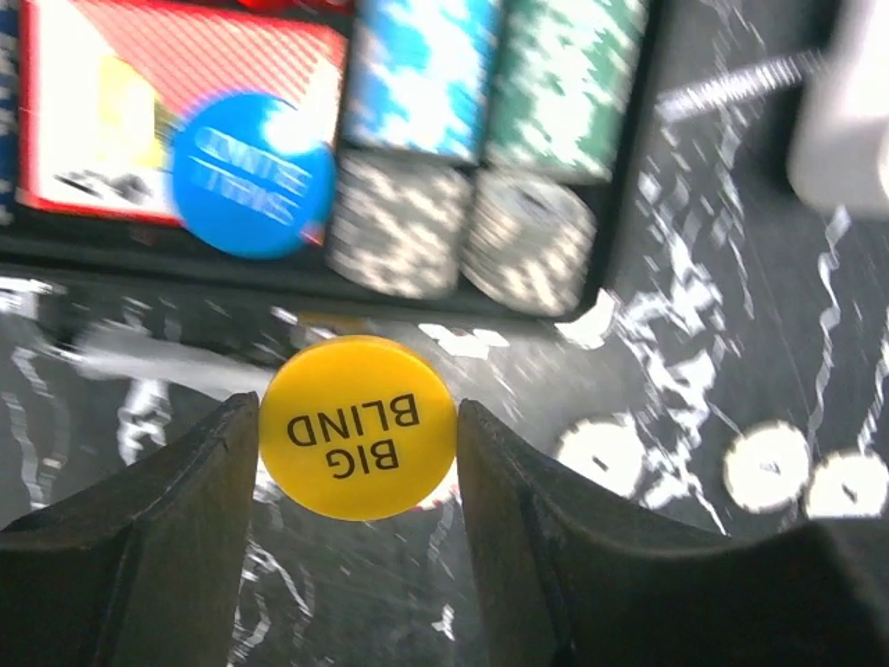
How far apart, point to point, are the blue chip located at <252, 166> and the yellow disc located at <357, 417>? A rough figure will do. Tell me briefly. Somewhere around 9 centimetres.
Quick check: width of the blue chip located at <252, 166>? A rough figure will do. Tell me briefly. Just about 5 centimetres.
Is the blue chip located at <252, 166> nearer the camera than the yellow disc, or is it the reverse? Tell me briefly. The yellow disc.
